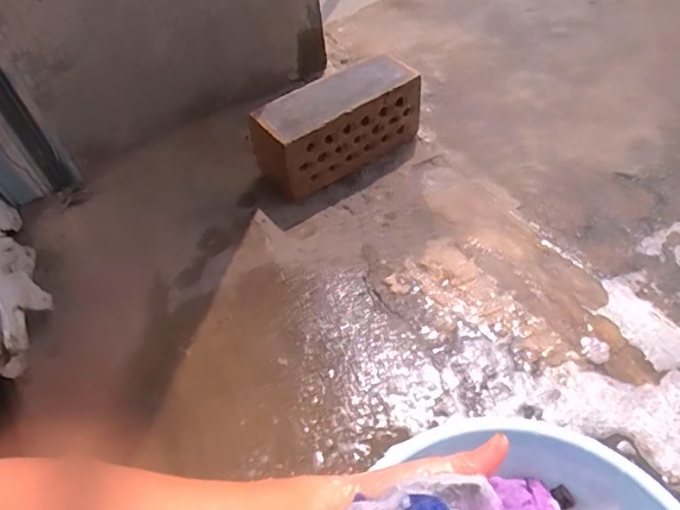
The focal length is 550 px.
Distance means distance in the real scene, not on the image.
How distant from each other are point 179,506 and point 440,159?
1.987ft

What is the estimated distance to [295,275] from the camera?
2.156 ft

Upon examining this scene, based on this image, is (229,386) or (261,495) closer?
(261,495)

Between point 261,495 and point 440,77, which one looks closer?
point 261,495

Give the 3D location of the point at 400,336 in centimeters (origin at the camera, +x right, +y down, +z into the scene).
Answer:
(6.7, 8.9, 59.8)

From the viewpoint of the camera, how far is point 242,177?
30.52 inches

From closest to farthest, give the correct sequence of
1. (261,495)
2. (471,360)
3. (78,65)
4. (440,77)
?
1. (261,495)
2. (471,360)
3. (78,65)
4. (440,77)

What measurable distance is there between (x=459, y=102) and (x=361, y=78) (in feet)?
0.736

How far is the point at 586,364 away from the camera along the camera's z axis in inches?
22.32

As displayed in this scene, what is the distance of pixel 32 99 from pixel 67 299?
256 millimetres

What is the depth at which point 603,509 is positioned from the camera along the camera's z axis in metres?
0.422

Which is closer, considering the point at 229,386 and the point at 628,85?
the point at 229,386

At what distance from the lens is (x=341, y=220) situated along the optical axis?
0.719m

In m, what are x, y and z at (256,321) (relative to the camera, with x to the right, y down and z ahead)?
(-0.094, 0.075, 0.626)

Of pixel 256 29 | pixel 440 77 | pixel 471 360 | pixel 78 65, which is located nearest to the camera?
pixel 471 360

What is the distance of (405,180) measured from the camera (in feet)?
2.491

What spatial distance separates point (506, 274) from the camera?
649 mm

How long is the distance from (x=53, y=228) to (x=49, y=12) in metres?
0.264

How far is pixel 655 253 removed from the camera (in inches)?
25.96

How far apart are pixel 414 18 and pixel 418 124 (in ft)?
1.161

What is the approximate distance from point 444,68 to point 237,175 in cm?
42.2

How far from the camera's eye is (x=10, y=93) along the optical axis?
26.80 inches

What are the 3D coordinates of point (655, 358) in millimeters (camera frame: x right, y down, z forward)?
(329, 108, 562)
